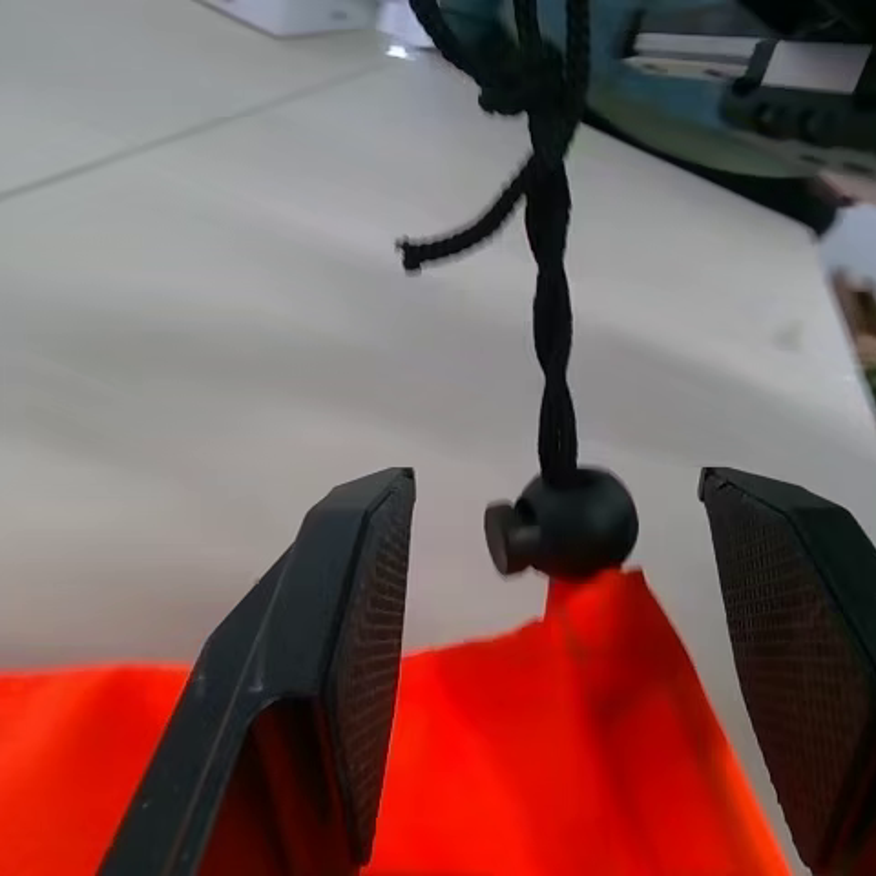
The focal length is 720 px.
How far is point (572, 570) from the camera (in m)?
0.111
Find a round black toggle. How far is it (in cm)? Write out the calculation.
Position in the image: (572, 530)
Endpoints: (486, 523), (637, 523)
Span in the image = 637 − 486 = 151 px
Physical span ≈ 2.4 cm
Depth = focal length × physical span ÷ span in the image = 720 × 2.4 ÷ 151 = 11.4 cm
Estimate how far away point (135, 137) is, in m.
0.330
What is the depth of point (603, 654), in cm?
11.2
